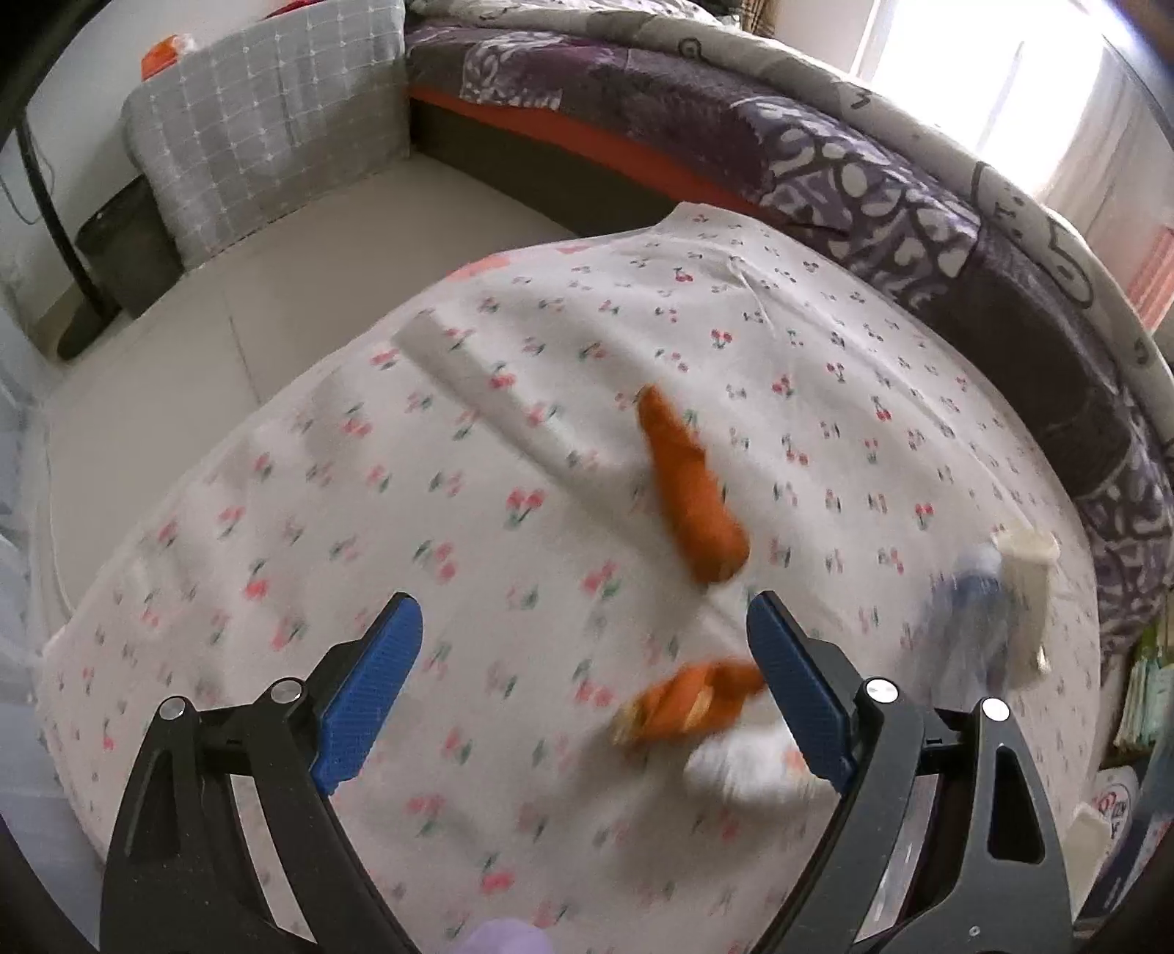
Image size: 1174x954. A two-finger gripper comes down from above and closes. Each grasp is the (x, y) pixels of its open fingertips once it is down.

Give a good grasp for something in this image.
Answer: [[638, 517], [721, 472]]

